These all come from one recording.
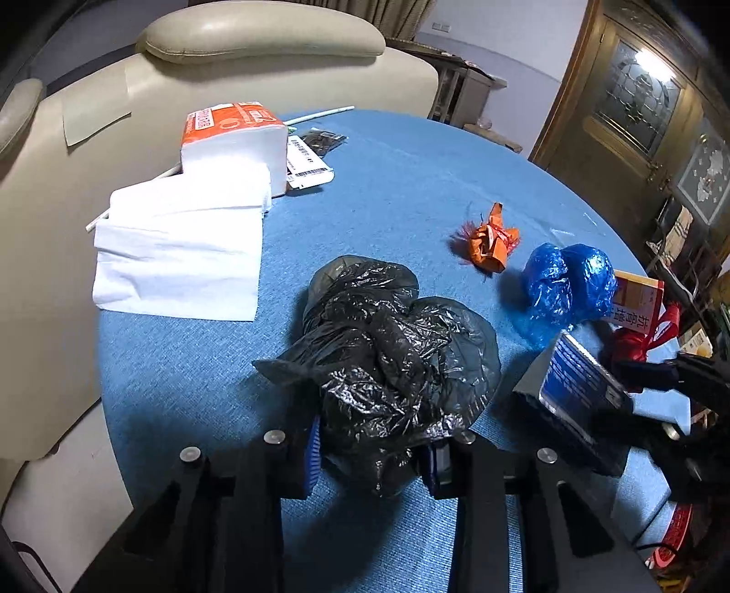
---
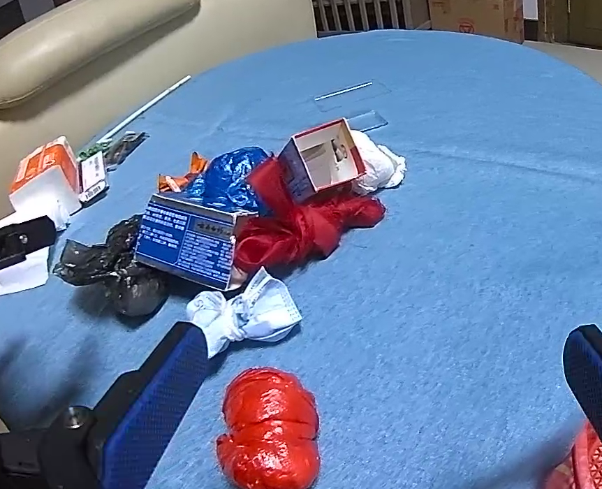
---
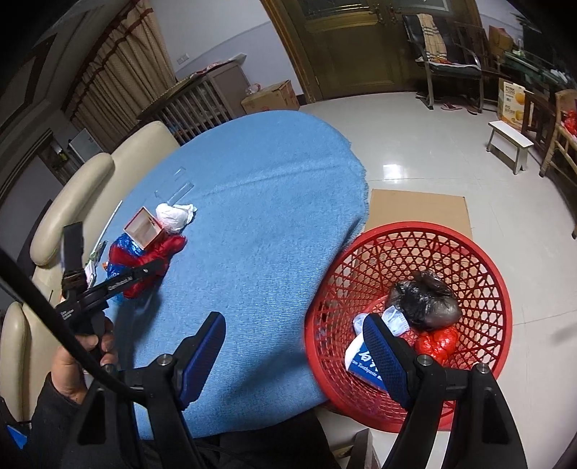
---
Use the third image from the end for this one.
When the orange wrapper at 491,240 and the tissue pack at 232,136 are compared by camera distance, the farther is the orange wrapper.
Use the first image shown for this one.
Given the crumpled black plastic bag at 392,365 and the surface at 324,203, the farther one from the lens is the surface at 324,203.
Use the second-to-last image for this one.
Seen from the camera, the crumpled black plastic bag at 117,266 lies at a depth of 0.309 meters.
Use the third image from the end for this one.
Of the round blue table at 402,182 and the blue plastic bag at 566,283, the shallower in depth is the blue plastic bag.
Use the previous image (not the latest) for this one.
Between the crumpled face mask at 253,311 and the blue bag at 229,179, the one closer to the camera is the crumpled face mask.
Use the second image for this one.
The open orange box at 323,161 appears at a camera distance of 0.304 meters.
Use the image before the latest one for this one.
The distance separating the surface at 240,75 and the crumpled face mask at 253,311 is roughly 0.557 meters.
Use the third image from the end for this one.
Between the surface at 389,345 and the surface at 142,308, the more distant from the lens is the surface at 142,308.
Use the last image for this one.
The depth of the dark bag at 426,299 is 0.270 meters.
